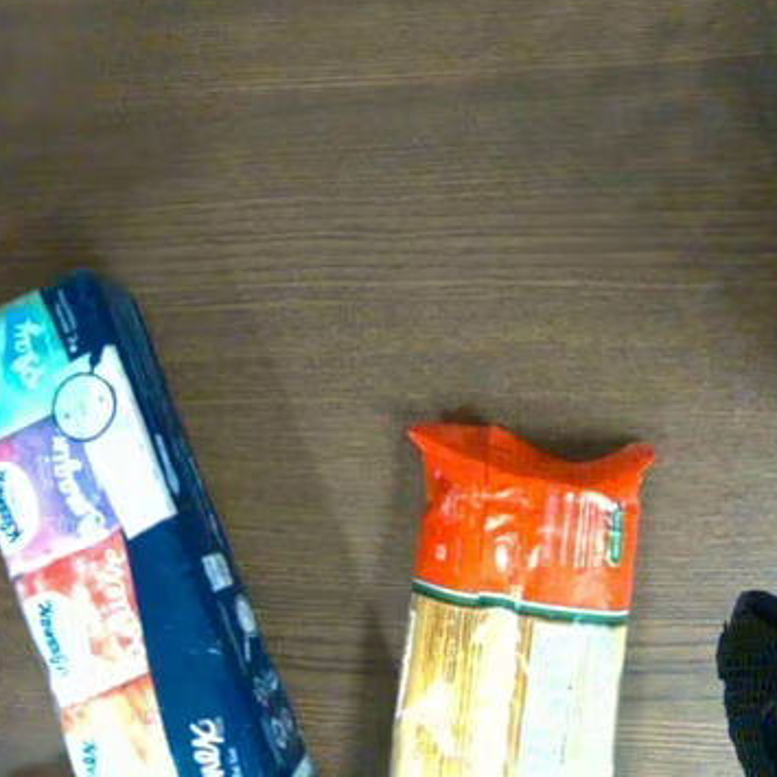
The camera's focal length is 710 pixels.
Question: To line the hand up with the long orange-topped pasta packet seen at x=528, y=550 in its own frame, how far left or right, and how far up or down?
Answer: 5.8 cm right; 10.1 cm down

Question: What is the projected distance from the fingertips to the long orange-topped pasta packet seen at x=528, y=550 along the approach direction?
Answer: 14.2 cm

